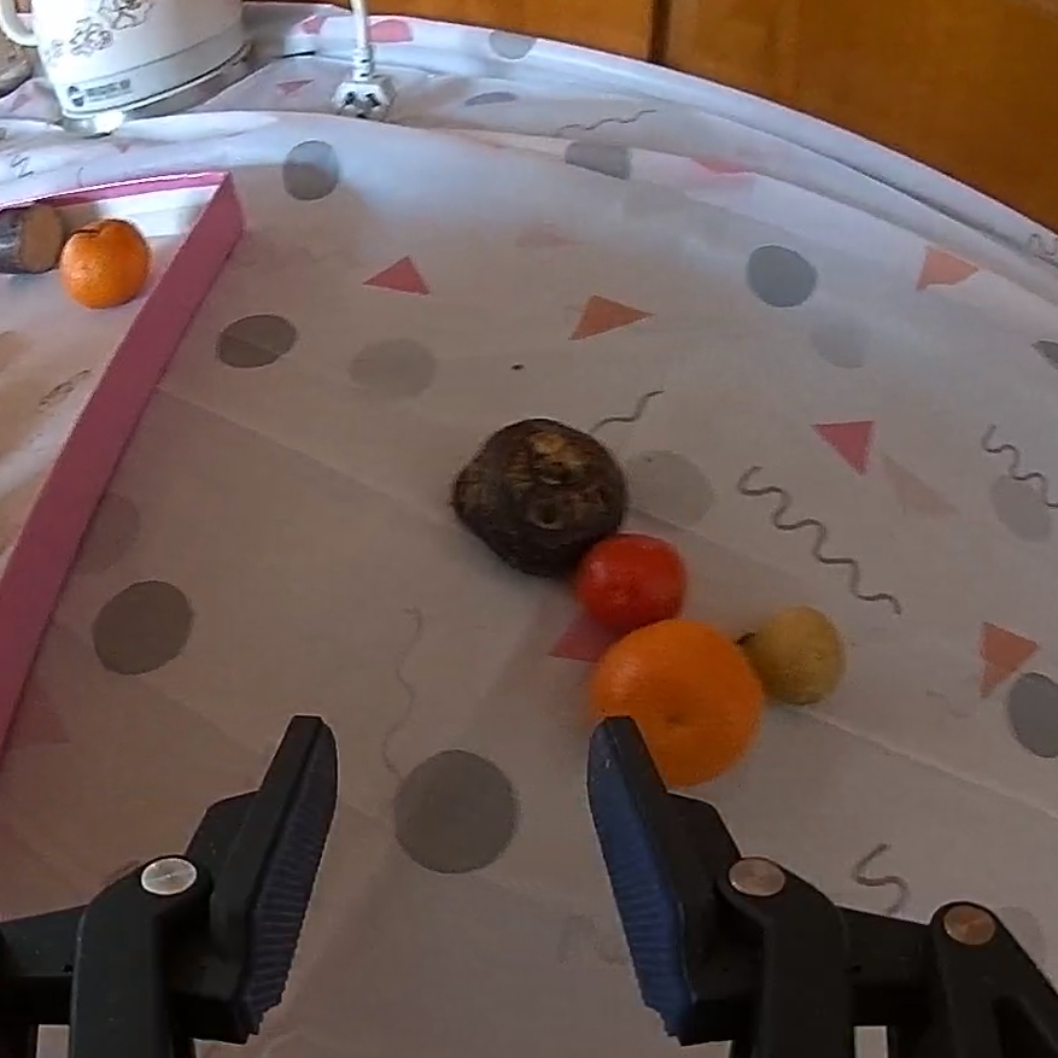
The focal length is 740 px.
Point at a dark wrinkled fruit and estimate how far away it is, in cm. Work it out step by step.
Location: (539, 492)
Endpoints: (486, 441), (595, 543)
Size in pixels = sqrt((595 - 486)**2 + (543 - 441)**2) = 149 px
Physical size ~ 4.4 cm
Distance from the camera = focal length * physical size / size in pixels = 740 * 4.4 / 149 = 21.9 cm
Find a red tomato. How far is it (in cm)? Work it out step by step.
Location: (633, 573)
Endpoints: (578, 597), (683, 563)
Size in pixels = sqrt((683 - 578)**2 + (597 - 563)**2) = 110 px
Physical size ~ 3.0 cm
Distance from the camera = focal length * physical size / size in pixels = 740 * 3.0 / 110 = 20.2 cm
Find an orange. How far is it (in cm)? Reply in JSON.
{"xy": [681, 677], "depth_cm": 16.3}
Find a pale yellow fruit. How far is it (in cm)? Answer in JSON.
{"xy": [794, 650], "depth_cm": 18.2}
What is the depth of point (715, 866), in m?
0.08
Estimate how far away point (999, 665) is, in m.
0.19
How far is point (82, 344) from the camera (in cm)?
27.5
